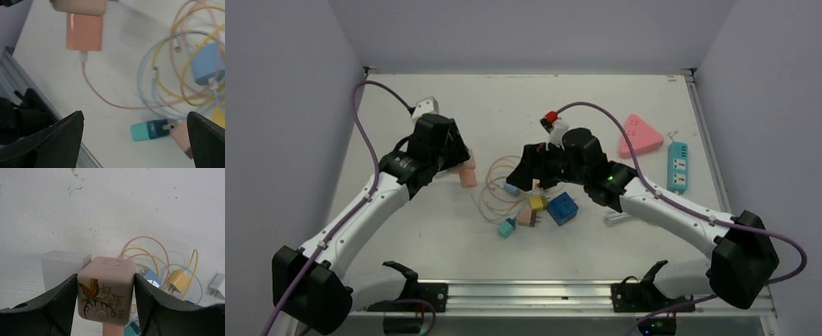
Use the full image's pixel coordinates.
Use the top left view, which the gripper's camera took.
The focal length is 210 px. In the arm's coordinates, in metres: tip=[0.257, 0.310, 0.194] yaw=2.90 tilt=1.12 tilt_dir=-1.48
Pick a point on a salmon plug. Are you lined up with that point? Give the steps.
Salmon plug: at (83, 31)
Spot straight below the gripper: (208, 118)
Offset right in the picture ≈ -0.094 m
Offset up in the picture ≈ 0.097 m
Picture right, in the arm's axes = (cos(yaw), sin(yaw)) = (cos(2.90), sin(2.90)) = (-0.971, 0.239)
Picture up, in the arm's axes = (-sin(yaw), cos(yaw)) = (-0.239, -0.971)
Move = offset right · picture right + offset up · picture up = -0.094 · (-0.971, 0.239) + 0.097 · (-0.239, -0.971) = (0.068, -0.117) m
New position = tip + move = (0.257, 0.310) + (0.068, -0.117) = (0.325, 0.193) m
Distance to move = √(0.068² + (-0.117)²) = 0.135 m
Lined up (within 0.02 m)? 0.135 ≥ 0.02, so no
